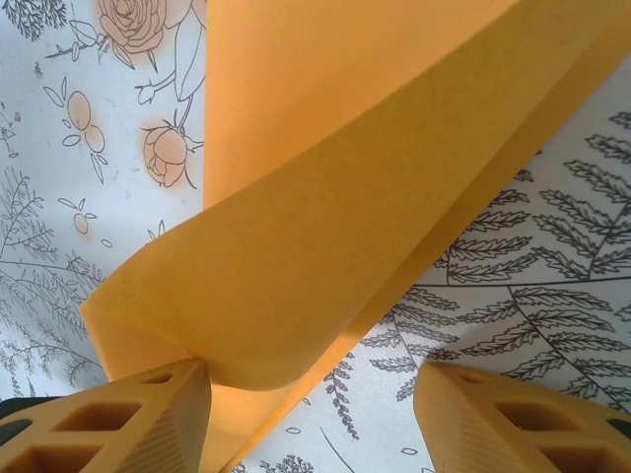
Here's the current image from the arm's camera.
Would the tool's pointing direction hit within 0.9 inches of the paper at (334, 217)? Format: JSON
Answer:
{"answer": false}
